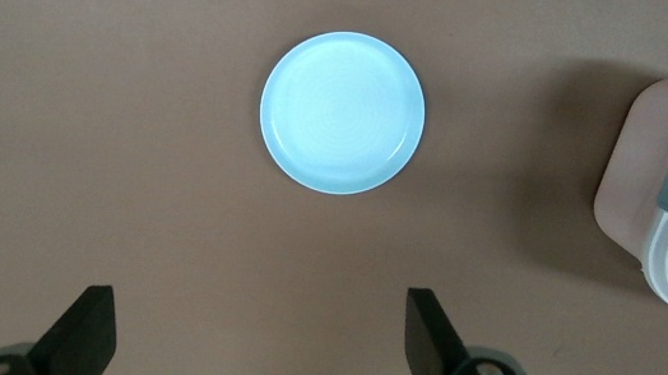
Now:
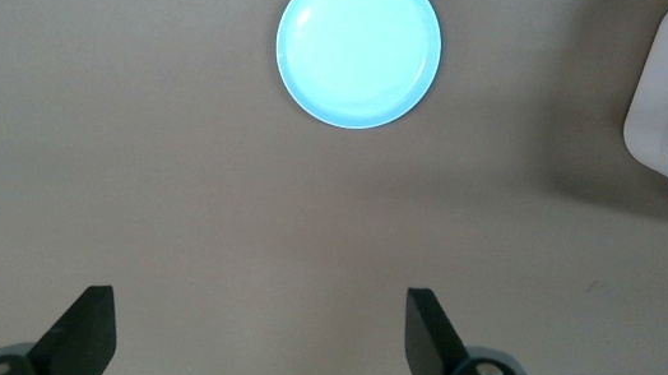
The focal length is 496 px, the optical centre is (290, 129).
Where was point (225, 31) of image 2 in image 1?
[207, 88]
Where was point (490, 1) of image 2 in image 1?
[472, 74]
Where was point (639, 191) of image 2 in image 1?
[605, 262]
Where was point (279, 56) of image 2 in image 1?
[263, 116]
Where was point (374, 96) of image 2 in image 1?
[355, 161]
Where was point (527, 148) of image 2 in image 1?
[502, 217]
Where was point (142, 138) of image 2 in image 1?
[116, 192]
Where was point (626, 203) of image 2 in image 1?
[593, 272]
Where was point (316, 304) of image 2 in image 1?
[289, 363]
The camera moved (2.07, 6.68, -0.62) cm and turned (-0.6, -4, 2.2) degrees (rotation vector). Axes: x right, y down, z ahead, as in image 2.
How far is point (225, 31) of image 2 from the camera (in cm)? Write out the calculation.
In image 1: (207, 88)
Lens distortion: small
With the camera's turn undone = (207, 88) rotated by (0.6, 4, -2.2) degrees = (241, 86)
Shift in y = 86 - 31 = 55 px
Pixels from centre = 86 - 129 = -43 px
Depth = (focal length * move down - pixels from centre * move ahead) / shift = (496 * 6.68 - (-43) * (-0.62)) / 55 = (3313.28 - 26.66) / 55 = 3286.62 / 55 = 59.8 cm
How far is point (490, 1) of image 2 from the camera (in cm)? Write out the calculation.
In image 1: (472, 74)
Lens distortion: small
With the camera's turn undone = (472, 74) rotated by (0.6, 4, -2.2) degrees = (510, 59)
Shift in y = 59 - 1 = 58 px
Pixels from centre = 59 - 129 = -70 px
Depth = (focal length * move down - pixels from centre * move ahead) / shift = (496 * 6.68 - (-70) * (-0.62)) / 58 = (3313.28 - 43.4) / 58 = 3269.88 / 58 = 56.4 cm
